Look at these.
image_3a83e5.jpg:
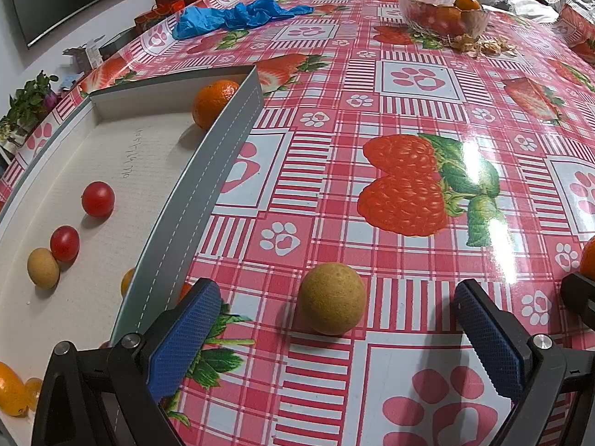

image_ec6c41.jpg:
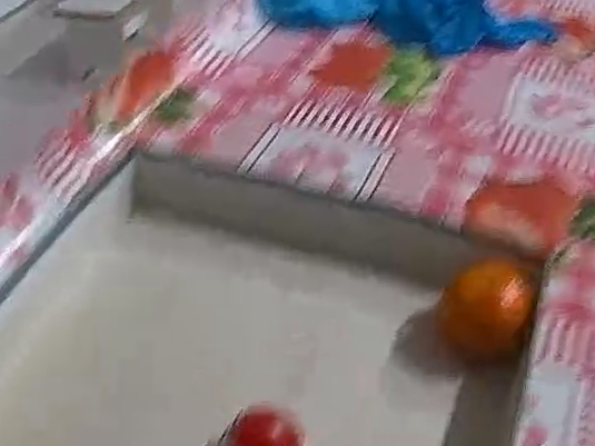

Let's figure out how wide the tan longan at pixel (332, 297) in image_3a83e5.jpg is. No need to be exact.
25 millimetres.

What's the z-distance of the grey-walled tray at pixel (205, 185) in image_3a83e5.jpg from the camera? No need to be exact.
135 millimetres.

